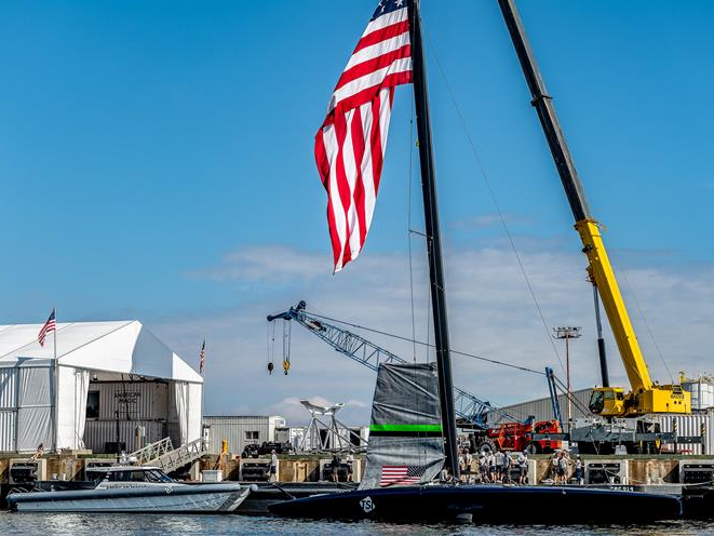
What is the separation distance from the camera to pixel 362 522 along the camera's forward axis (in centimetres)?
3853

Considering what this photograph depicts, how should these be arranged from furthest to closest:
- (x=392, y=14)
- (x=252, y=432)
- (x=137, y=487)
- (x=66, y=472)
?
(x=252, y=432), (x=66, y=472), (x=137, y=487), (x=392, y=14)

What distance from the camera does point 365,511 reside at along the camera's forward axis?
37749 millimetres

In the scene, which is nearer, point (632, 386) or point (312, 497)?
point (312, 497)

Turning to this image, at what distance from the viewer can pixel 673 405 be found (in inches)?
2045

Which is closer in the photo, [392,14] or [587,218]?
[392,14]

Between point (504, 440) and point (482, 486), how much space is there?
28191 mm

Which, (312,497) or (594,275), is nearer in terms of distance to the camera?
(312,497)

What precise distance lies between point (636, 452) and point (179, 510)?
66.2 feet

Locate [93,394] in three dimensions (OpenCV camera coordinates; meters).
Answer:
(-15.96, 7.69, 73.04)

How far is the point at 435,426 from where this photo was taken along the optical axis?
36134 mm

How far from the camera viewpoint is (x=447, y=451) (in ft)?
122

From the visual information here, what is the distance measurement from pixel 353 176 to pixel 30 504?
72.4ft

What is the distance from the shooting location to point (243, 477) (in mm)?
52366

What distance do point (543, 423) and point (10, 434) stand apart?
27.3 metres

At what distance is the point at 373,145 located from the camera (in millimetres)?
34841

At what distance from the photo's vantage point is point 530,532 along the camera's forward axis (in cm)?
3604

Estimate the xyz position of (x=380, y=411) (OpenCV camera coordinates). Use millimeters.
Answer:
(716, 4311, 36245)

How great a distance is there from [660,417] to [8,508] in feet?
102

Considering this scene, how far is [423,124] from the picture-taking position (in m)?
36.5

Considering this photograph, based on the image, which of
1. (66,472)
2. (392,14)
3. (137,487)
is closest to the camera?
(392,14)

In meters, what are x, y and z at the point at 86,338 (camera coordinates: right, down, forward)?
(-14.65, 3.84, 65.47)

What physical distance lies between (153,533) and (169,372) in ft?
99.1
